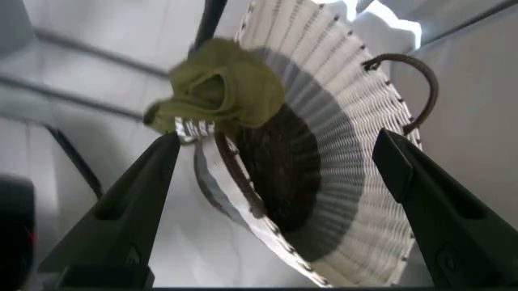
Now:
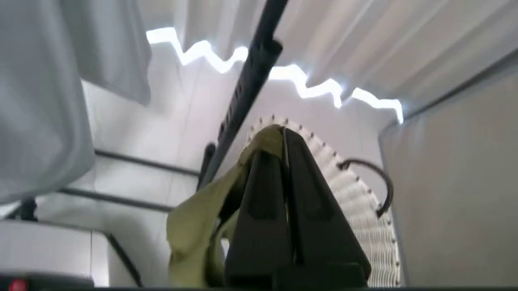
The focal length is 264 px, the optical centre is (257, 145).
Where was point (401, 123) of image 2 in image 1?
[417, 49]
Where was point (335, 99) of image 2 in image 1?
[349, 10]
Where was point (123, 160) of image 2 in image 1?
[82, 51]
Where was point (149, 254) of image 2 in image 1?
[117, 166]
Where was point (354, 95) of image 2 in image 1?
[370, 9]
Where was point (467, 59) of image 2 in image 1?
out of view
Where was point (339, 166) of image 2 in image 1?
[365, 65]
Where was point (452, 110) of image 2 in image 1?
[490, 30]
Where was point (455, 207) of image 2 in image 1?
[466, 142]
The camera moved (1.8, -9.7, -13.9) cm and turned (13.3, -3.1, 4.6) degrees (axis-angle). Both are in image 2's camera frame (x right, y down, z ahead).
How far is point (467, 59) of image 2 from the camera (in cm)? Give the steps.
In image 1: out of view, so can't triangulate
Depth ≈ 104.7 cm
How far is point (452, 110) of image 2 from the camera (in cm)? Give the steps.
In image 1: (490, 30)
Lens distortion: small
Without the rotation = (490, 30) rotated by (-13.3, 3.1, -4.6) degrees = (489, 76)
Disparity in x = 489 - 452 = 37 px
Pixels from centre = 489 - 257 = 232 px
Depth = (focal length * move right - pixels from centre * move ahead) / disparity = (264 * 1.8 - 232 * (-13.9)) / 37 = (475.2 - (-3224.8)) / 37 = 3700 / 37 = 100.0 cm
